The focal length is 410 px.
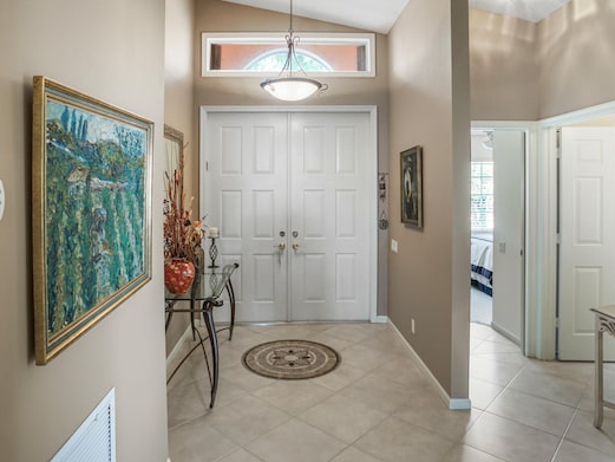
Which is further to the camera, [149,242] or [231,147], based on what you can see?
[231,147]

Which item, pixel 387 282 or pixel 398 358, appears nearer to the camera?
pixel 398 358

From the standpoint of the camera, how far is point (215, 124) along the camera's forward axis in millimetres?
4503

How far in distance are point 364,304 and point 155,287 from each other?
3.08 meters

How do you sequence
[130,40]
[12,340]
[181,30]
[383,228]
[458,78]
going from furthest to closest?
[383,228], [181,30], [458,78], [130,40], [12,340]

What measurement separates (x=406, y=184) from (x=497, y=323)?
1.85 meters

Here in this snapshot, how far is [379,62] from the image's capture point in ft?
14.4

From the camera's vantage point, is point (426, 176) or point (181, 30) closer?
point (426, 176)

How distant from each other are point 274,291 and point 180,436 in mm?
2224

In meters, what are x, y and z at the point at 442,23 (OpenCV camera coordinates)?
(0.94, -1.44, 2.80)

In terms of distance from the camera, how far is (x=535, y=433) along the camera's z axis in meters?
2.45

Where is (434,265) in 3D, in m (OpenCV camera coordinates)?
(0.95, 0.25, 3.04)

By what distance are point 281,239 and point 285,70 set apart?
181 centimetres

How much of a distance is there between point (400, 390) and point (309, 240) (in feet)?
6.59

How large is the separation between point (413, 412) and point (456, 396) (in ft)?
1.02

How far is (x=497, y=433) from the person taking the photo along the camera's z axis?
8.08 ft

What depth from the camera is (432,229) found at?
3.08m

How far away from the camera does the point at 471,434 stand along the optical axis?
96.8 inches

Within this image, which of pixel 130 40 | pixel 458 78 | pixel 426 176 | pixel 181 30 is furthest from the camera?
pixel 181 30

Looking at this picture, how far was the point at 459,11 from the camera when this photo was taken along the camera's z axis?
263 centimetres

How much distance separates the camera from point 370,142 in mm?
4500

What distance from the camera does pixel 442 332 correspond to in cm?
291

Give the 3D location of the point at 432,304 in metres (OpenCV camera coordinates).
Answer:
(0.95, 0.55, 3.10)
